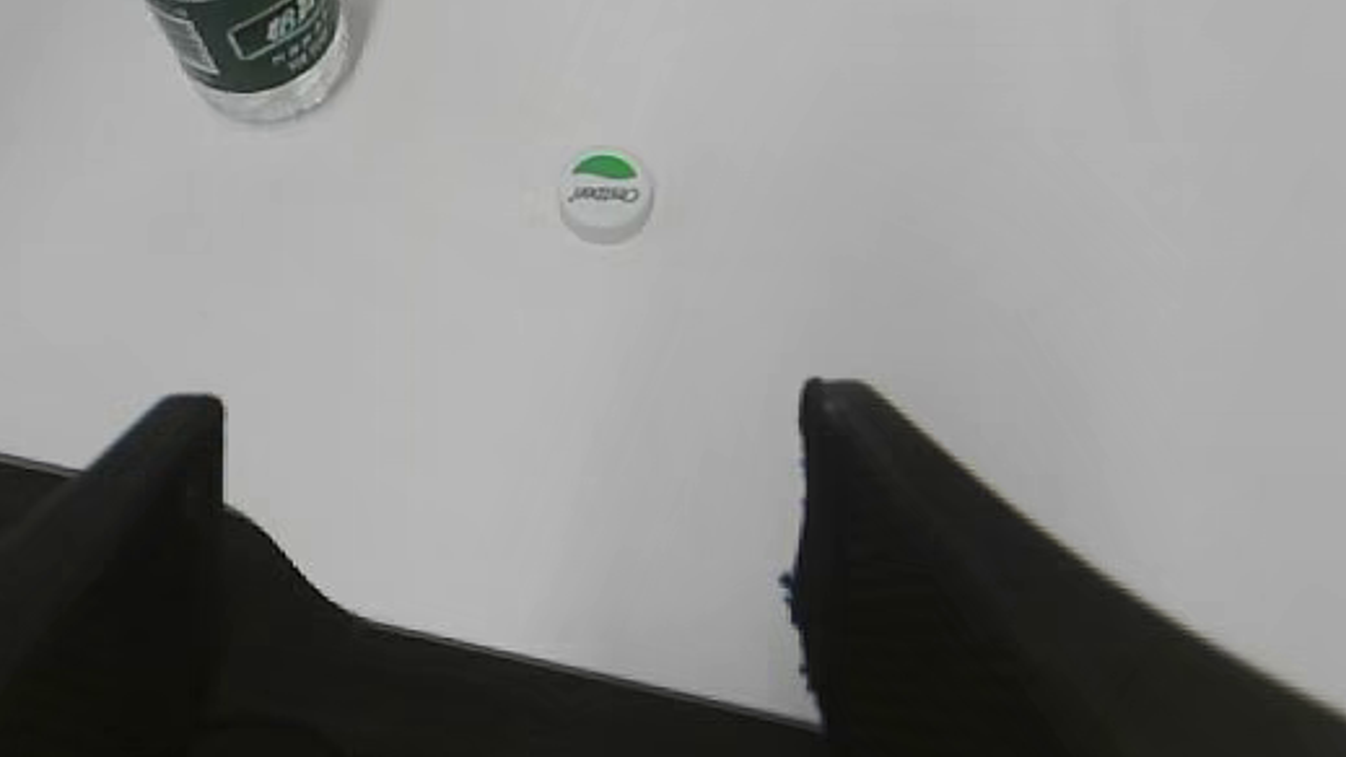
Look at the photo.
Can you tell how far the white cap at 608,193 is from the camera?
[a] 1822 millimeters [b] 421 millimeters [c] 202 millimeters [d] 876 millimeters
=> b
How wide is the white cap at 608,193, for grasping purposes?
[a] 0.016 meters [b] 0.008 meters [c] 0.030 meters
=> c
